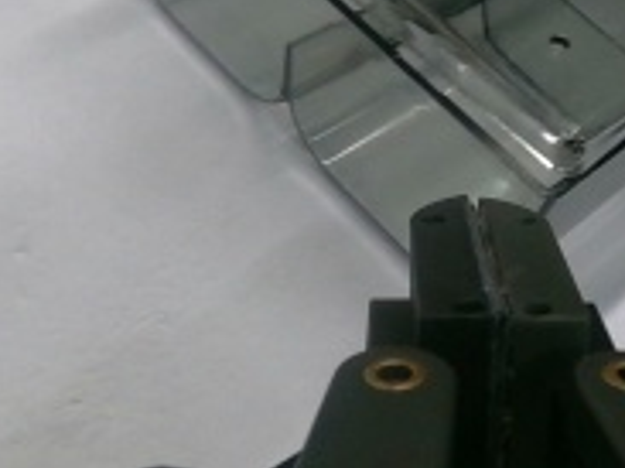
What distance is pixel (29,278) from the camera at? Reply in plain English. Roughly 0.147m.
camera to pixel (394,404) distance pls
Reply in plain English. 0.071m from the camera.
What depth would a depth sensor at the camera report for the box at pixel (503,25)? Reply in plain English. It's about 0.194m away.
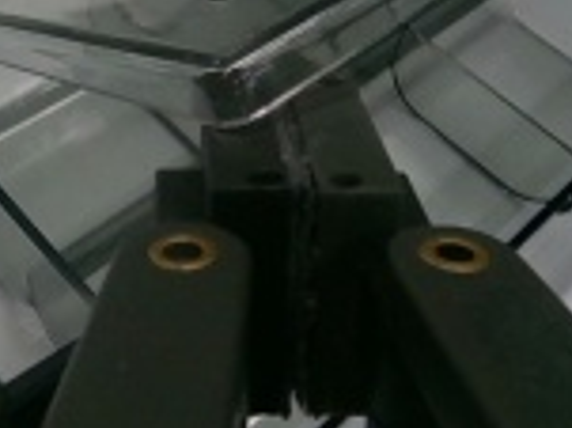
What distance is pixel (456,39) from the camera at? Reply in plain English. Roughly 0.252m.
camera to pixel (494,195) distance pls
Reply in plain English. 0.226m from the camera.
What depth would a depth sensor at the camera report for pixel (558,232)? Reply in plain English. It's about 0.226m away.
